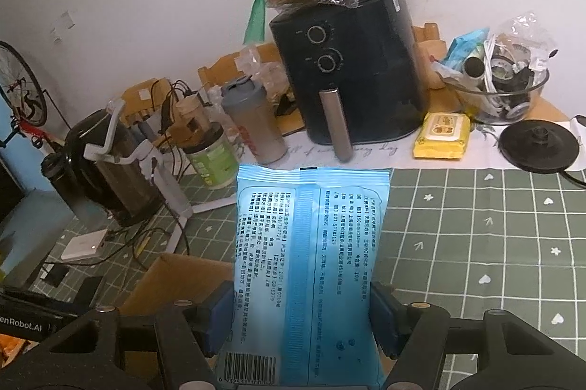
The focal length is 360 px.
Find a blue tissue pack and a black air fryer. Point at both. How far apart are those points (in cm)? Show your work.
Blue tissue pack: at (308, 226), depth ≈ 14.3 cm
Black air fryer: at (355, 52), depth ≈ 55.5 cm
Gap across the image ≈ 28.0 cm
Depth gap = 55.5 − 14.3 = 41.2 cm
Straight-line distance = √(gap across the image² + depth gap²) = √(28.0² + 41.2²) = 49.8 cm
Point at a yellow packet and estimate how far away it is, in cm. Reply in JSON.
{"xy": [444, 132], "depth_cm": 57.6}
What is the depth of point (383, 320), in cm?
11.0
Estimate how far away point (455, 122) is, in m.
0.591
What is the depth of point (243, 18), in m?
1.006
